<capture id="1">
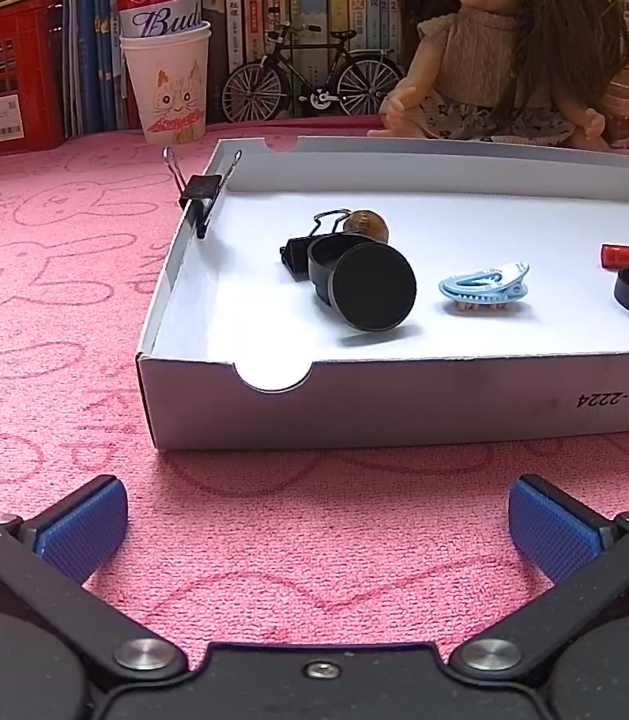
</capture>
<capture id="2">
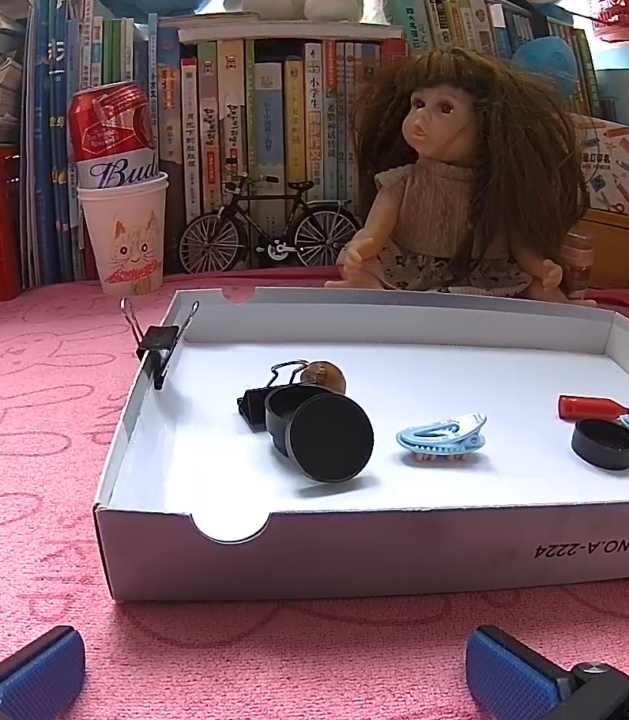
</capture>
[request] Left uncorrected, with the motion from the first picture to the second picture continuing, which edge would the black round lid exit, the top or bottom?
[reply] bottom
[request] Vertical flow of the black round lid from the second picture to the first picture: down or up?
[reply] up
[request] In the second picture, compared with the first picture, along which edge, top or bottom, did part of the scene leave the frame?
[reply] bottom
